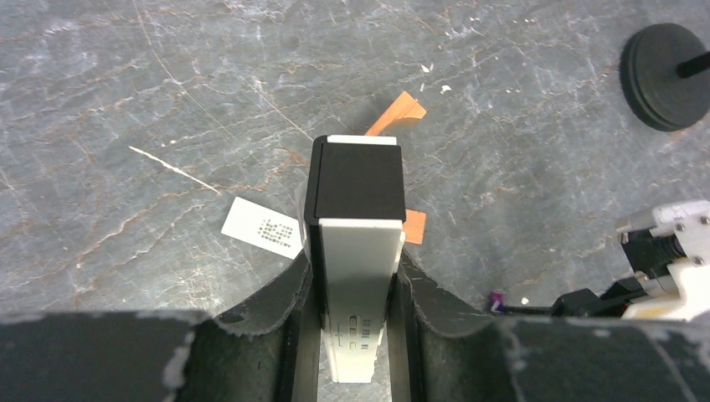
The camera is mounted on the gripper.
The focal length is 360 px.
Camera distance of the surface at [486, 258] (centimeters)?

31.8

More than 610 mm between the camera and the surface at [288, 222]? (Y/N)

N

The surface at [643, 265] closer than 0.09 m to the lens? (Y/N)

N

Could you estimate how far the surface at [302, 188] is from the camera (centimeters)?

28.2

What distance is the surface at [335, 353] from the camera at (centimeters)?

15.1

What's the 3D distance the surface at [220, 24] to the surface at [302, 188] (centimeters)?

14.1

